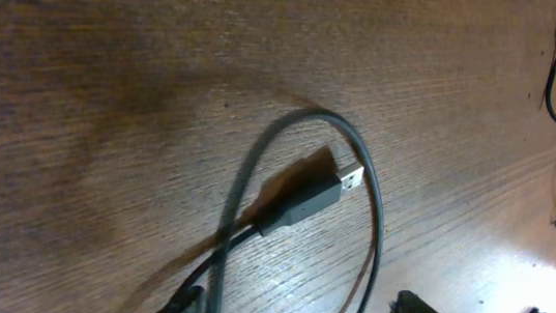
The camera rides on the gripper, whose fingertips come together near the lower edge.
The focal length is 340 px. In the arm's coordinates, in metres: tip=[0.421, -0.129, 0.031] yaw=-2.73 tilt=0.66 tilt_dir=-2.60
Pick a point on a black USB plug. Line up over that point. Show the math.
Black USB plug: at (318, 195)
Going straight down, the gripper lands at: (234, 241)
Offset right in the image ≈ 0.034 m
Offset up in the image ≈ 0.013 m
Image right, in the arm's axes = (cos(yaw), sin(yaw)) = (cos(-2.73), sin(-2.73)) = (-0.916, -0.400)
Image up, in the arm's axes = (-sin(yaw), cos(yaw)) = (0.400, -0.916)
Move = offset right × image right + offset up × image up = 0.034 × (-0.916, -0.400) + 0.013 × (0.400, -0.916) = (-0.026, -0.026) m
Goal = tip + move = (0.421, -0.129) + (-0.026, -0.026) = (0.395, -0.155) m
Length of the move = √((-0.026)² + (-0.026)²) = 0.037 m
Lined up before the move (within 0.02 m)? 0.037 ≥ 0.02, so no
